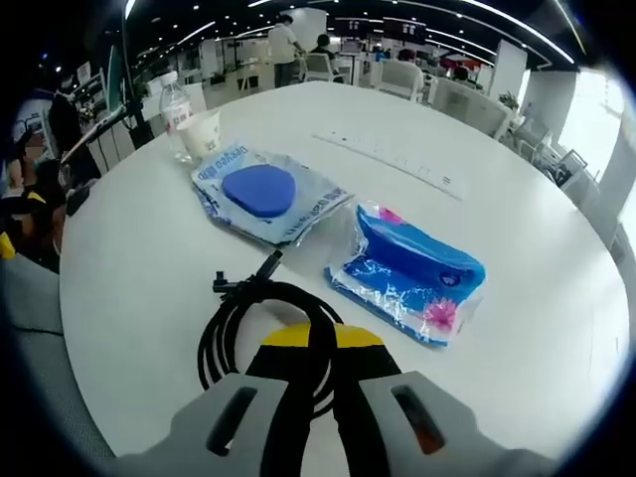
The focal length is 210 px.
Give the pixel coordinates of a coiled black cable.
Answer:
(248, 318)

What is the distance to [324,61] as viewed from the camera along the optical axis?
6.549 feet

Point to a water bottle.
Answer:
(176, 104)

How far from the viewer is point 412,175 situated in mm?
304

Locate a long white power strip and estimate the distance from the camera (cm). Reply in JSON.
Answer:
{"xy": [393, 159], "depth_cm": 33.0}

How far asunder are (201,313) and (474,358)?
0.255 m

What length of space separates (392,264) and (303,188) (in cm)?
13.1

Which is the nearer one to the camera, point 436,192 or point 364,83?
point 436,192

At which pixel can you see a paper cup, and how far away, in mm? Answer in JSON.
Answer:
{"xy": [204, 132], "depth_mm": 253}

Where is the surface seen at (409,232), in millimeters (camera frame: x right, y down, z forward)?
(74, -2, 167)

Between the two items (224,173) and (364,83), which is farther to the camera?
(364,83)

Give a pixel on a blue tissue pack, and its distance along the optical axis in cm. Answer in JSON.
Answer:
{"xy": [412, 278], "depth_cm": 17.2}

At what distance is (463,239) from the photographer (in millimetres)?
221

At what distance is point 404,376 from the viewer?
61 mm

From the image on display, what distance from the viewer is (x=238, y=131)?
1.305ft

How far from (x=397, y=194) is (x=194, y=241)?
0.858 feet

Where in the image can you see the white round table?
(129, 248)

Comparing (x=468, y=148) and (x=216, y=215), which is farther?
(x=468, y=148)

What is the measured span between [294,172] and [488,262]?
0.273m

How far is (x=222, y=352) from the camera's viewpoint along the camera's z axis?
0.125 metres

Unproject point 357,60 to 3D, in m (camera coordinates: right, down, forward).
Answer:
(0.597, -2.962, 2.615)

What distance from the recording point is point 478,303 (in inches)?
6.45

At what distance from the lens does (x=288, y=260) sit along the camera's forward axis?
0.197m
